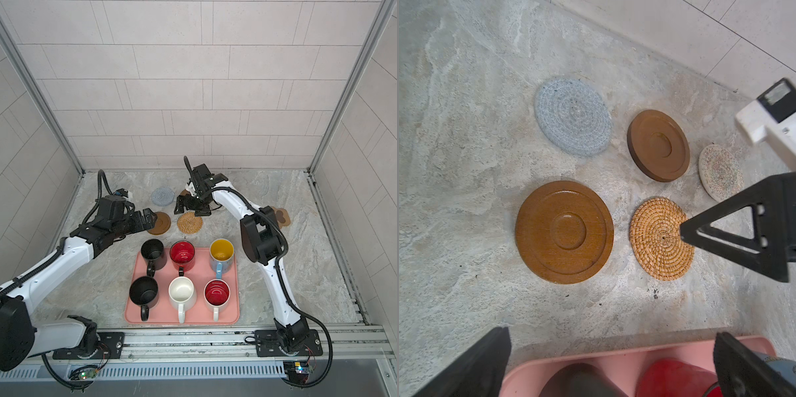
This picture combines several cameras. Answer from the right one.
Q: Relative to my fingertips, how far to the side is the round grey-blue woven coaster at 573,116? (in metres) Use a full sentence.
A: The lateral move that lines the hand up with the round grey-blue woven coaster at 573,116 is 0.049 metres to the left.
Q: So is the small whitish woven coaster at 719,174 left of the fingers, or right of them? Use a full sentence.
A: The small whitish woven coaster at 719,174 lies to the gripper's right.
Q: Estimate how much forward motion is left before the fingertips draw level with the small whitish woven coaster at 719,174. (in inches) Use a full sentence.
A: The remaining forward travel before the fingers are even with the small whitish woven coaster at 719,174 is 12.2 inches.
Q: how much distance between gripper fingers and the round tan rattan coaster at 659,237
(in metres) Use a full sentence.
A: From the fingertips, the distance to the round tan rattan coaster at 659,237 comes to 0.223 metres.
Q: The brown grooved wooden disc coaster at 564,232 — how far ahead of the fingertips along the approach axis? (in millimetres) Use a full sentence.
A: The remaining forward travel before the fingers are even with the brown grooved wooden disc coaster at 564,232 is 154 millimetres.
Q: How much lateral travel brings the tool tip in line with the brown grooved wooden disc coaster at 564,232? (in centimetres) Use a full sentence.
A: The lateral move that lines the hand up with the brown grooved wooden disc coaster at 564,232 is 5.2 centimetres to the left.
